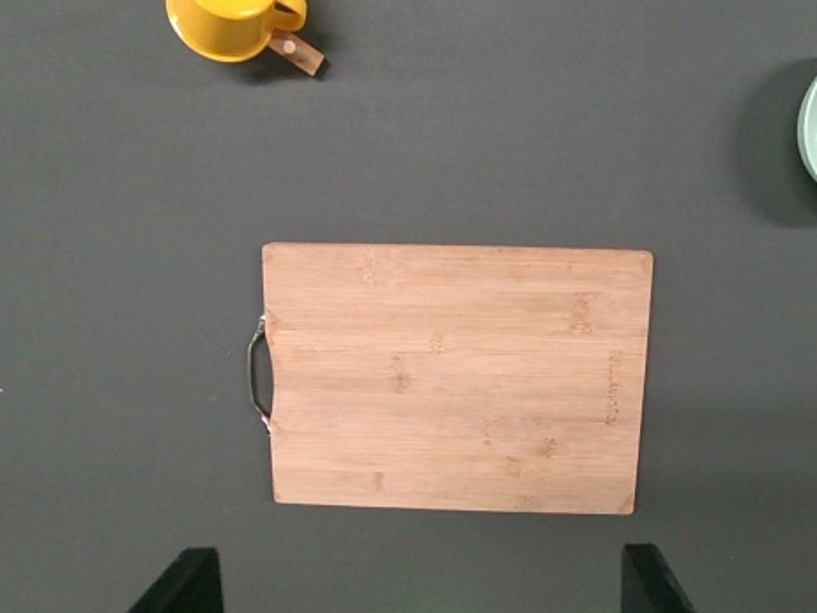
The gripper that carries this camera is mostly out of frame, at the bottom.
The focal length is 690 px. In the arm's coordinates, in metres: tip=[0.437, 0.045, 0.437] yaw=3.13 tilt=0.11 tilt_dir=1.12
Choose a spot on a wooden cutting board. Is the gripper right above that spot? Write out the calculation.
Wooden cutting board: at (451, 377)
Spot straight below the gripper: (477, 310)
Gap right in the image ≈ -0.023 m
Gap up in the image ≈ -0.058 m
Image right, in the arm's axes = (cos(yaw), sin(yaw)) = (cos(3.13), sin(3.13)) = (-1.000, 0.012)
Image up, in the arm's axes = (-sin(yaw), cos(yaw)) = (-0.012, -1.000)
Move = gap right · image right + gap up · image up = -0.023 · (-1.000, 0.012) + (-0.058) · (-0.012, -1.000) = (0.024, 0.058) m
New position = tip + move = (0.437, 0.045) + (0.024, 0.058) = (0.461, 0.103) m
Distance to move = √(0.024² + 0.058²) = 0.063 m
Lined up (within 0.02 m)? 0.063 ≥ 0.02, so no
